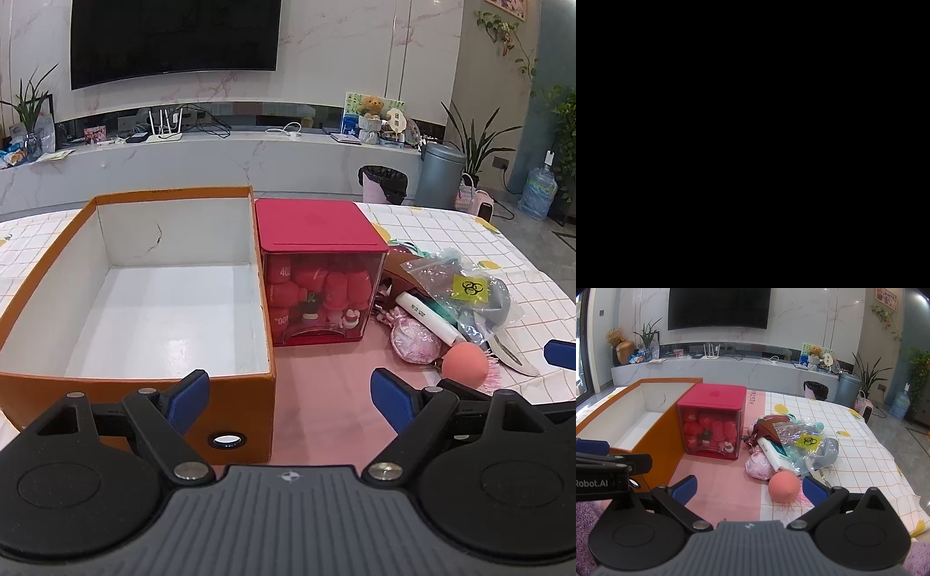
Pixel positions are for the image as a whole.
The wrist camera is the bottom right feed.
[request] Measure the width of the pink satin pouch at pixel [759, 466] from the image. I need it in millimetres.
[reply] Around 44 millimetres across.
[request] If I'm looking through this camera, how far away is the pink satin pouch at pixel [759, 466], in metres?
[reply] Somewhere near 0.297 metres.
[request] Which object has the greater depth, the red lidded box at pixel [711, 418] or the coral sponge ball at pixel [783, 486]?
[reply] The more distant is the red lidded box.
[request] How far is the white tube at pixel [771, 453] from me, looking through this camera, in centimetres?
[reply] Approximately 29.7 centimetres.
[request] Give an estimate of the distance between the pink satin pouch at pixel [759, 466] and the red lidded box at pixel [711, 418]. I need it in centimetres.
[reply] Around 12.2 centimetres.
